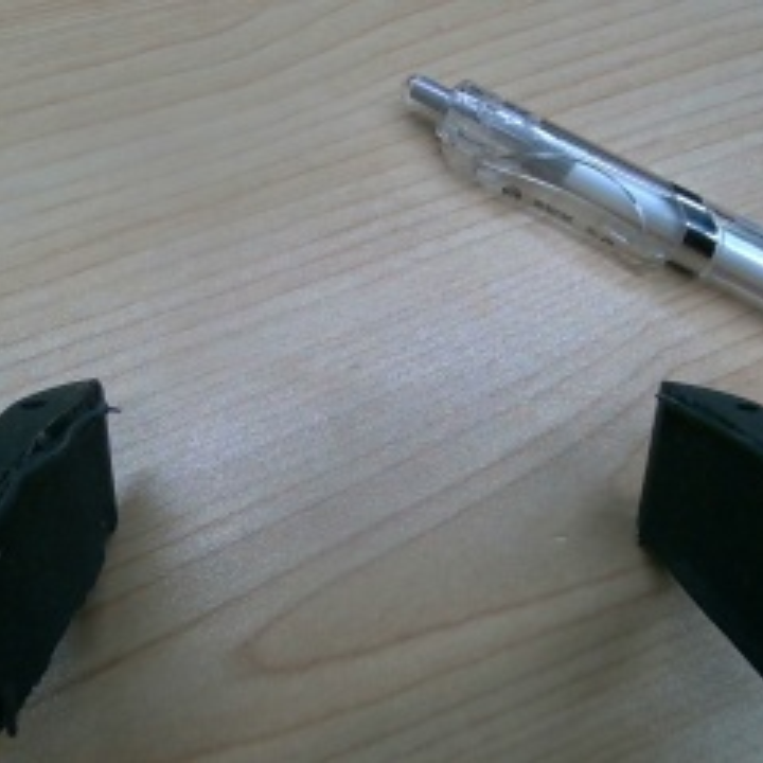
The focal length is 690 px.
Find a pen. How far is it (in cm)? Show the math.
Pixel: (516, 151)
Edges: (686, 271), (716, 208)
Span in pixels = sqrt((716 - 686)**2 + (271 - 208)**2) = 70 px
Physical span ~ 1.2 cm
Distance from the camera = focal length * physical span / span in pixels = 690 * 1.2 / 70 = 11.8 cm
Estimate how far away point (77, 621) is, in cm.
9.6
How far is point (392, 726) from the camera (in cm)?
9.0
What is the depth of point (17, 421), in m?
0.08
